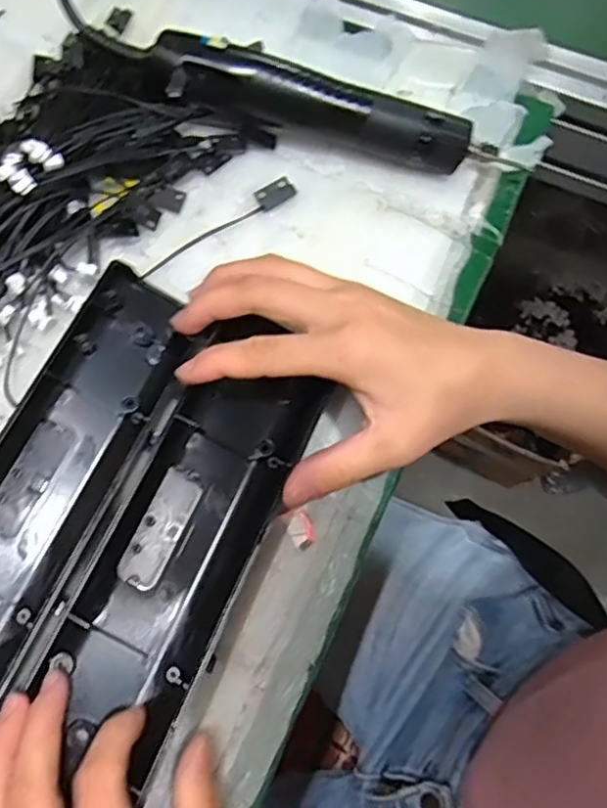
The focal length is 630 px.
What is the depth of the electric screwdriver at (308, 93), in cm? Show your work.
Opposite edges: (156, 55), (506, 162)
True size across the view ≈ 22.3 cm
Size in pixels = sqrt((506 - 156)^2 + (162 - 55)^2) = 366 px
Depth = focal length * true size / size in pixels = 630 * 22.3 / 366 = 38.4 cm
